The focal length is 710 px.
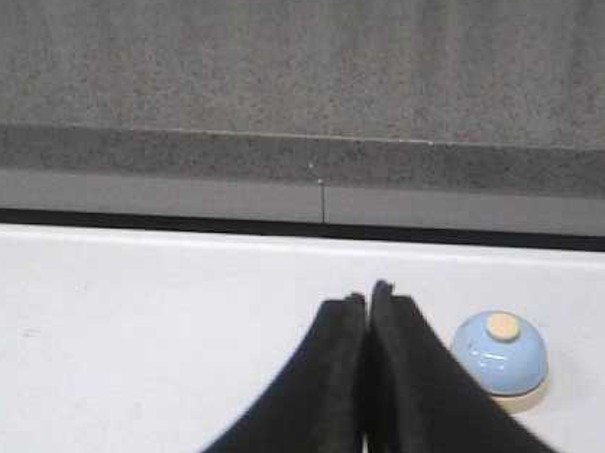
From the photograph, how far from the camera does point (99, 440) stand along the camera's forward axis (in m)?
0.432

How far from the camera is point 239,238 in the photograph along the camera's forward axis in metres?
0.577

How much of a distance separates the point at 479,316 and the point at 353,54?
0.959ft

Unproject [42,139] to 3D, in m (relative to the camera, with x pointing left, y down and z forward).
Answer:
(0.192, -0.065, 0.547)

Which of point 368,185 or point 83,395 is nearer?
point 83,395

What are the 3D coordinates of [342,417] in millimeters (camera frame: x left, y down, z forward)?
(-5, 22, 84)

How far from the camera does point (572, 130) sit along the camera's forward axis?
50.5cm

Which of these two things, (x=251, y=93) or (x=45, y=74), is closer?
(x=251, y=93)

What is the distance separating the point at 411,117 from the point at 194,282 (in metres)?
0.203

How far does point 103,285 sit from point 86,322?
0.121ft

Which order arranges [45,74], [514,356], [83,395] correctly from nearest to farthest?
[514,356], [83,395], [45,74]

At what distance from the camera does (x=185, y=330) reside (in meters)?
0.498

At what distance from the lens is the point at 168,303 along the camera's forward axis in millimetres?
520

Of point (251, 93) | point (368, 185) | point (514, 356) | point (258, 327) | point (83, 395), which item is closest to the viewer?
point (514, 356)

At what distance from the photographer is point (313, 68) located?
0.610 metres

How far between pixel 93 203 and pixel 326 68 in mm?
222

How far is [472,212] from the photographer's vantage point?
21.51 inches

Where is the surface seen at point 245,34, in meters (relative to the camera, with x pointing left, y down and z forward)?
(0.055, -0.185, 0.680)

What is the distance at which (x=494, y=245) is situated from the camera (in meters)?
0.568

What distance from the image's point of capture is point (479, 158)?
500 mm

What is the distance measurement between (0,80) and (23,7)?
0.187 m

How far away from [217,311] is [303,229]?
4.31 inches

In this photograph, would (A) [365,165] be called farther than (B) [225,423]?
Yes
